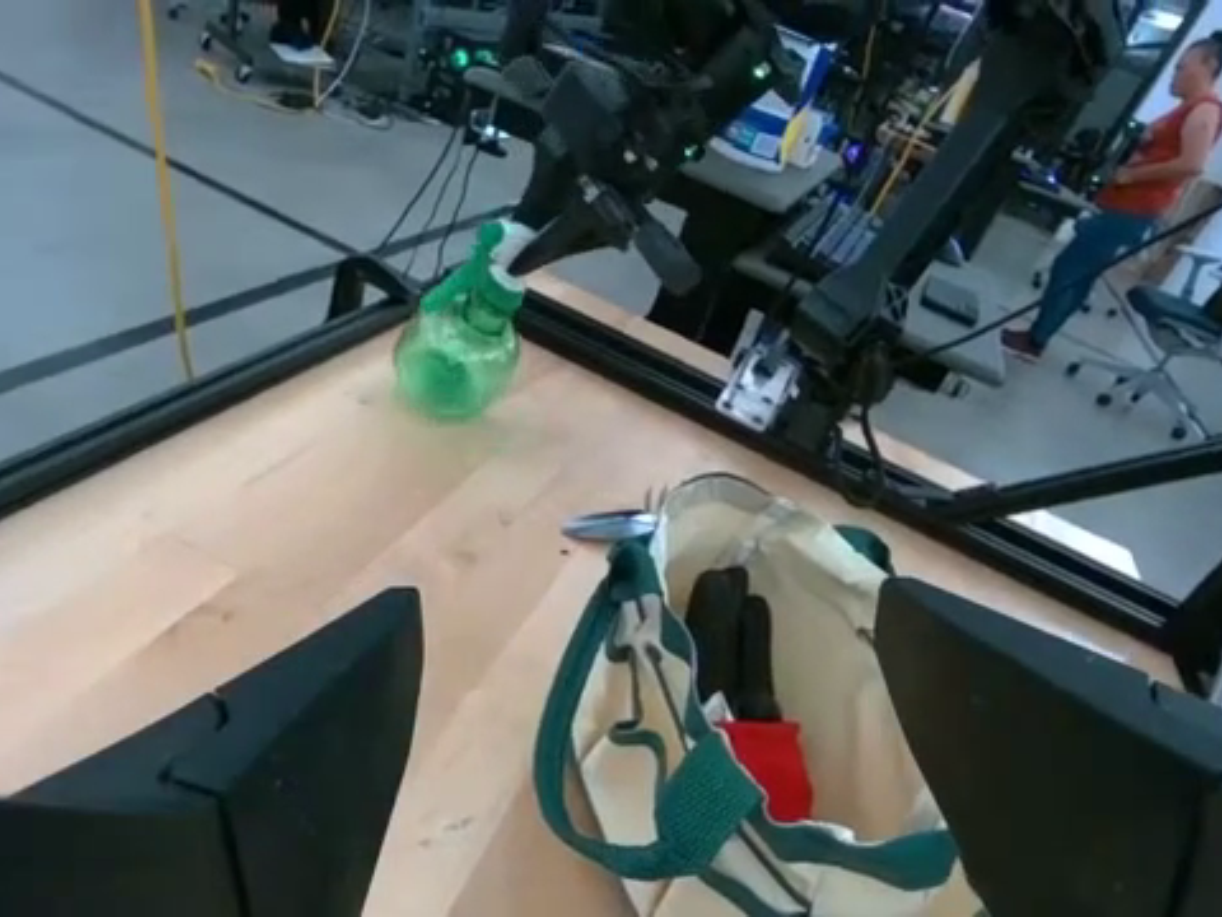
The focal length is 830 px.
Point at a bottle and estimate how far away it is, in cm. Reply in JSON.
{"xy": [456, 342], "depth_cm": 58.9}
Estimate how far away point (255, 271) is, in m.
2.660
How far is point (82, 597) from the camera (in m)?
0.401
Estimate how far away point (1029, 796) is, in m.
0.077
